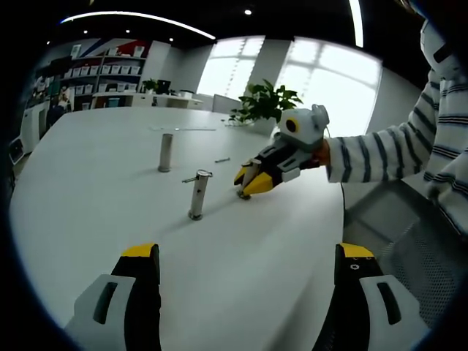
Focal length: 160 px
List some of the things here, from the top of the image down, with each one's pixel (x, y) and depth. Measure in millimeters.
- white storage bin: [134, 69], 2840 mm
- green potted plant: [150, 85], 2268 mm
- green potted plant: [265, 106], 890 mm
- metal pin: [200, 180], 156 mm

